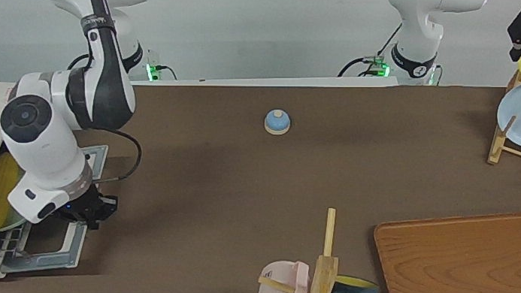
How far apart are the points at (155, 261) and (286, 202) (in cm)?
30.9
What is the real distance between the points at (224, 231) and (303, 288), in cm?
34.9
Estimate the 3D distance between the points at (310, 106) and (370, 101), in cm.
16.1
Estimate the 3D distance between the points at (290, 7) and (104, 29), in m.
1.181
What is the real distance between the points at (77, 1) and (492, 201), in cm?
92.3
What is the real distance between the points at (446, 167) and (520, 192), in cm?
17.0
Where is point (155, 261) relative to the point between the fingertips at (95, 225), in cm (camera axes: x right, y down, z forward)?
11.8, 7.5, 1.4
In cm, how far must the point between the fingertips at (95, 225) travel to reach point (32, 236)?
14.1
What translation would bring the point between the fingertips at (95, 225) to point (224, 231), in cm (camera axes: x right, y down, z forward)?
25.5, 1.9, 5.8
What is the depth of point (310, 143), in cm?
113.3
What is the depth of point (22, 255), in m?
0.891
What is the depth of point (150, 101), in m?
1.205
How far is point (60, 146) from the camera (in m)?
0.655
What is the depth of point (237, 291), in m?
0.910
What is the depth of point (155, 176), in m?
1.068
